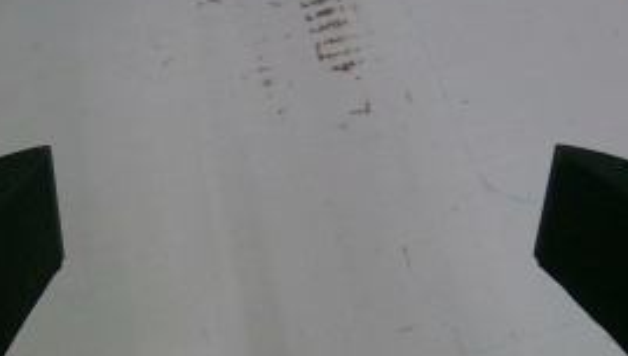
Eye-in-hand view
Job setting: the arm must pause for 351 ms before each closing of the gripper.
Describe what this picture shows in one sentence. Two black gripper fingers frame a plain whitish surface with brown striped marks near the top and some faint scuffs and lines.
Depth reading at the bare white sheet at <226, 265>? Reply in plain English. The distance from the camera to the bare white sheet at <226, 265> comes out to 0.294 meters.
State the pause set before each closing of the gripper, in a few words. 351 ms
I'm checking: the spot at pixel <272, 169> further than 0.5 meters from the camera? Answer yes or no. No
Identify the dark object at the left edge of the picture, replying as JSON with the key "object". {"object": "black gripper finger"}
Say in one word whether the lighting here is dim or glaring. Dim
